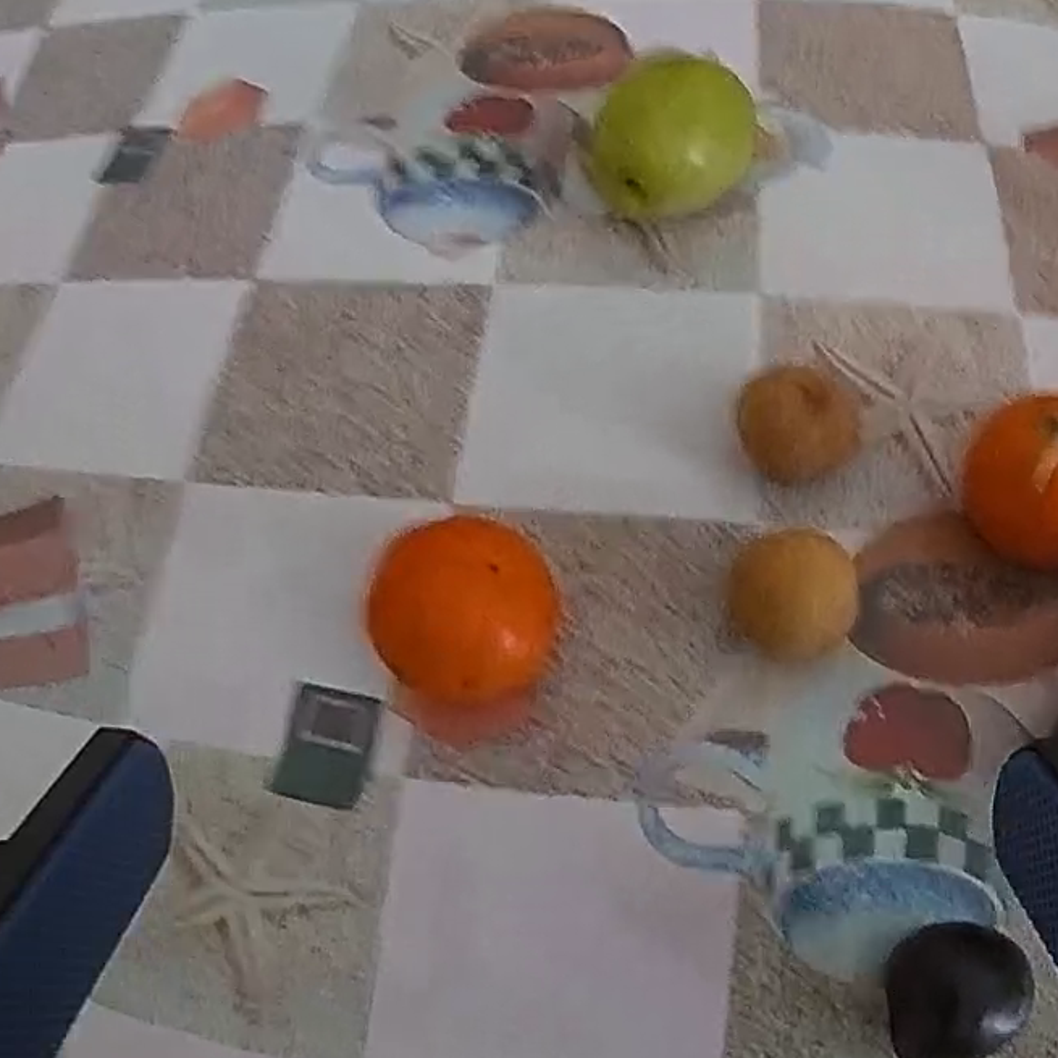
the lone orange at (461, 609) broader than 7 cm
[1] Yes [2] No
[2] No
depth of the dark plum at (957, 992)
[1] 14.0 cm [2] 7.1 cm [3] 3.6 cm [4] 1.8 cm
[1] 14.0 cm
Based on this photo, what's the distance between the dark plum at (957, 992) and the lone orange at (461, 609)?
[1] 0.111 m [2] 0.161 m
[1] 0.111 m
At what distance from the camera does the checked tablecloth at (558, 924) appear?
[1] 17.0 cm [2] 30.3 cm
[1] 17.0 cm
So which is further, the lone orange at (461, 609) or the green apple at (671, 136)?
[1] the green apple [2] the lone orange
[1] the green apple
